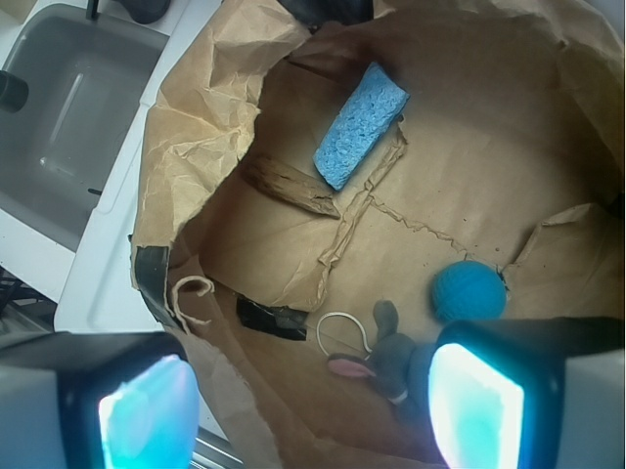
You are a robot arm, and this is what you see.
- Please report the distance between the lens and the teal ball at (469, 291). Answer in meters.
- Roughly 0.183 m.
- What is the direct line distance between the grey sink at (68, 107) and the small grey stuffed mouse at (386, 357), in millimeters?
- Somewhere around 379 mm.
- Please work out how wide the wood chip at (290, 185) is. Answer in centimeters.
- About 2.1 cm across.
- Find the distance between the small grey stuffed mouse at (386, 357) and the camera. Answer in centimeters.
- It's roughly 18.9 cm from the lens.
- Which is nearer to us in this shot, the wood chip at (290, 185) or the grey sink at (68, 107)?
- The wood chip sits closer.
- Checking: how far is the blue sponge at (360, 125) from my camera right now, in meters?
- I'd estimate 0.181 m.
